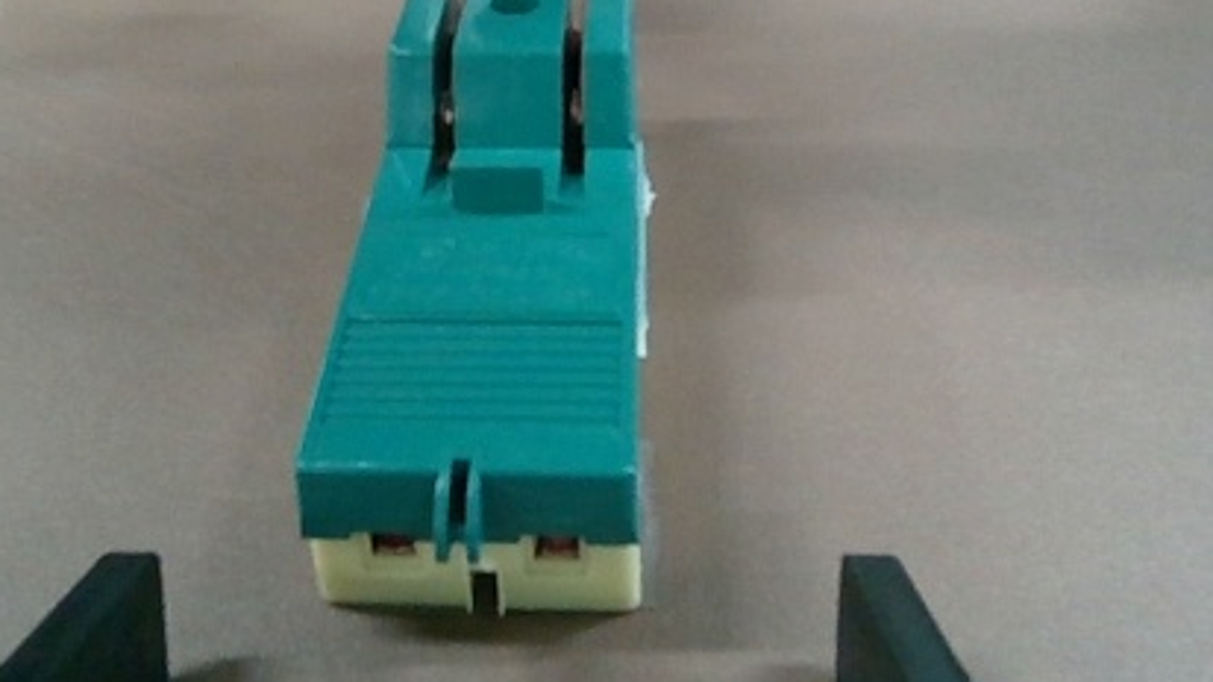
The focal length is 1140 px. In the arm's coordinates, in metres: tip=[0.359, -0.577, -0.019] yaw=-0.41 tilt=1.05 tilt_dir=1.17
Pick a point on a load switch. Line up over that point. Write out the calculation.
Load switch: pixel (483, 327)
Going straight down, the gripper lands at: (498, 622)
Error right in the image ~ -0.001 m
Error up in the image ~ 0.020 m
Image right, in the arm's axes = (cos(yaw), sin(yaw)) = (cos(-0.41), sin(-0.41)) = (0.917, -0.399)
Image up, in the arm's axes = (-sin(yaw), cos(yaw)) = (0.399, 0.917)
Move = error right * image right + error up * image up = -0.001 * (0.917, -0.399) + 0.020 * (0.399, 0.917) = (0.007, 0.019) m
Target = tip + move = (0.359, -0.577) + (0.007, 0.019) = (0.366, -0.558) m
Length of the move = sqrt(0.007**2 + 0.019**2) = 0.02025 m
Already lined up (within 0.02 m)? 0.02025 >= 0.02, so no
